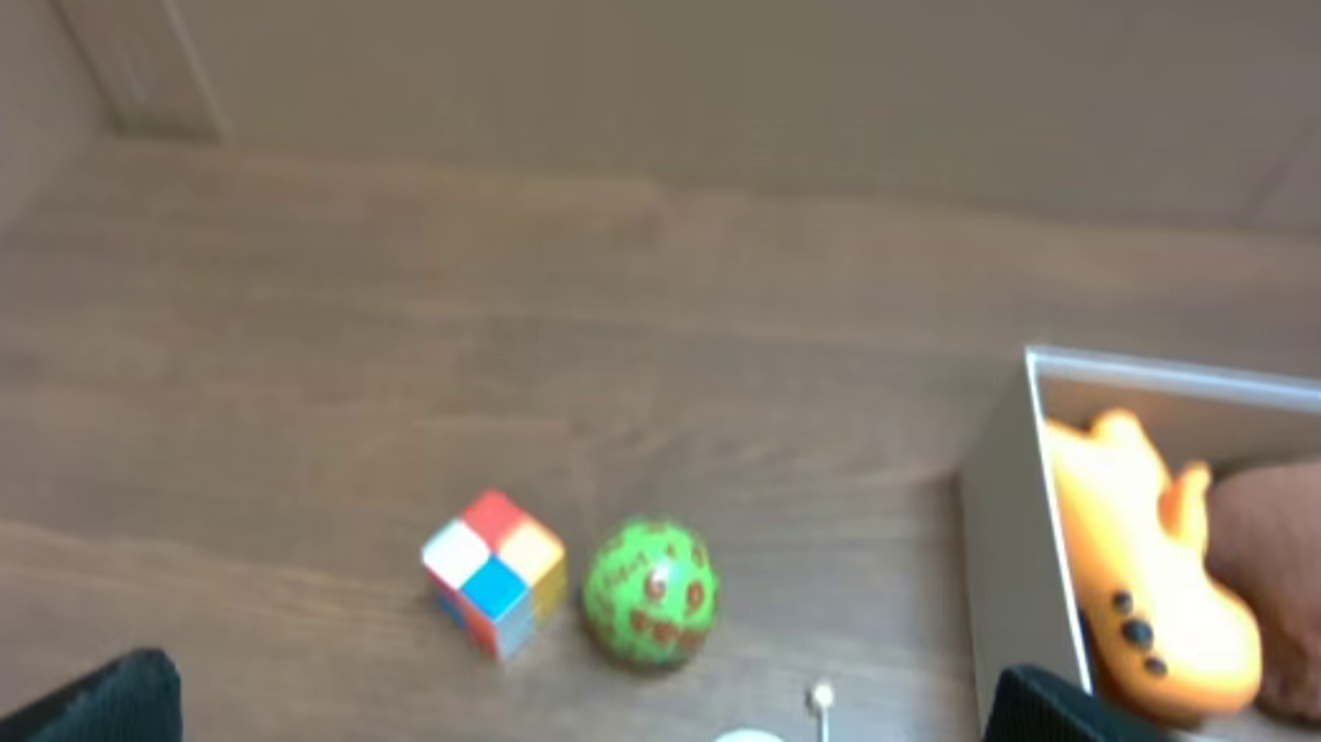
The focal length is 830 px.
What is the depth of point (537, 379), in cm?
53.3
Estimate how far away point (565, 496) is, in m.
0.478
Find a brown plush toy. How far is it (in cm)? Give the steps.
Position in the image: (1301, 514)
Edges: (1303, 463), (1303, 717)
Size in the image = 717 - 463 = 254 px
Real size ≈ 11.6 cm
Distance from the camera = focal length * real size / size in the image = 830 * 11.6 / 254 = 37.9 cm
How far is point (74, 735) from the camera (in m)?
0.076
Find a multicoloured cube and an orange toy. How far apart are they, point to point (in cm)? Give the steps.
Multicoloured cube: pixel (494, 560), depth ≈ 39.7 cm
Orange toy: pixel (1172, 623), depth ≈ 36.1 cm
Difference across the image ≈ 30.4 cm
Depth difference = 39.7 - 36.1 = 3.6 cm
Total distance = sqrt(difference across the image^2 + depth difference^2) = sqrt(30.4^2 + 3.6^2) = 30.6 cm
